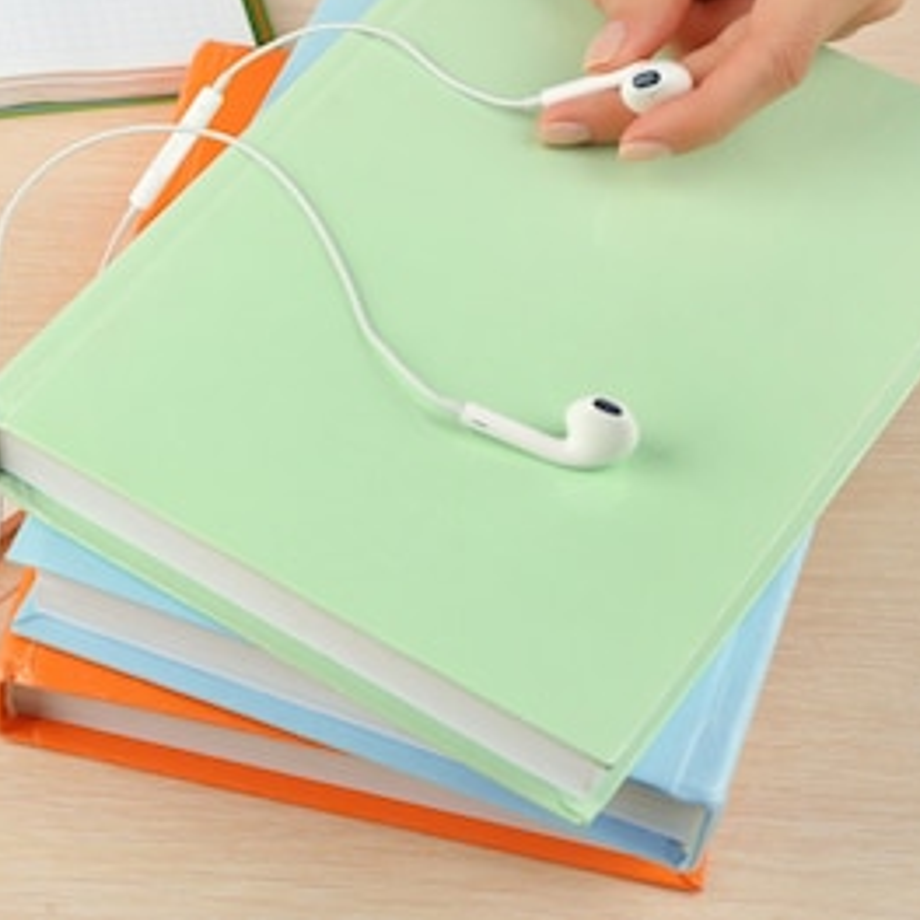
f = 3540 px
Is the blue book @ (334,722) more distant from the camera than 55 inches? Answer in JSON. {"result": false}
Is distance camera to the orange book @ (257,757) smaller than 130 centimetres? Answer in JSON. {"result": true}
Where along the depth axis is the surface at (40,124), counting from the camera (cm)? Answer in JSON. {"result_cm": 90.1}
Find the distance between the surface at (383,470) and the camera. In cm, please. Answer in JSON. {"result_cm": 74.3}
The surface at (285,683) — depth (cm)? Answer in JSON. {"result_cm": 75.0}
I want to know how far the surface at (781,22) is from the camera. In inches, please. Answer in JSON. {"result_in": 32.9}
